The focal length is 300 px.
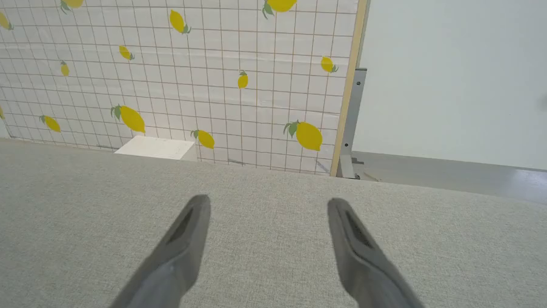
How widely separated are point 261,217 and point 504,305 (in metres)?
0.236

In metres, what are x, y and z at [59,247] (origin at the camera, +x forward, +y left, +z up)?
(0.272, 0.209, -0.090)

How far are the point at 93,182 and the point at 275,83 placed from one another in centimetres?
59.1

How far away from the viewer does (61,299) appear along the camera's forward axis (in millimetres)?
222

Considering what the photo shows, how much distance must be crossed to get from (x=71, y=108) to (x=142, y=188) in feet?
2.819

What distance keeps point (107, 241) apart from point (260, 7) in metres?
0.687

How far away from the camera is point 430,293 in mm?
255

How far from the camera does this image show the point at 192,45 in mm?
849

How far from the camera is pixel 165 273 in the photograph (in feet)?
0.235

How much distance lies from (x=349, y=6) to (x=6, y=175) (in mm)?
763

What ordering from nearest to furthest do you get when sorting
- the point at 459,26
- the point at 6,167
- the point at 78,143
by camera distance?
the point at 6,167 → the point at 459,26 → the point at 78,143

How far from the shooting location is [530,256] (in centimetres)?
31.6

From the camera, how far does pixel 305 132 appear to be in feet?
3.001

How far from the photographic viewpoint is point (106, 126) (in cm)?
102.2

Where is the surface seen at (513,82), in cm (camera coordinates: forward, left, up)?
(94.1, -72.8, 21.5)

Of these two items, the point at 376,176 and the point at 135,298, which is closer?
the point at 135,298

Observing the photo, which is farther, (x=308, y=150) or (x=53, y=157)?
(x=308, y=150)

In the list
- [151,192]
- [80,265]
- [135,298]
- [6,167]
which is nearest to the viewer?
[135,298]

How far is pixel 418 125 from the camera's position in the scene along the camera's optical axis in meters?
1.045

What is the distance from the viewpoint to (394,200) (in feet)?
1.271

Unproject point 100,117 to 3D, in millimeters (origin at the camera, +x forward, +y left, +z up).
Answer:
(1009, 595, 127)

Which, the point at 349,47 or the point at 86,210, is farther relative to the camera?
the point at 349,47

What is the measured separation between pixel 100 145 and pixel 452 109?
1.218m
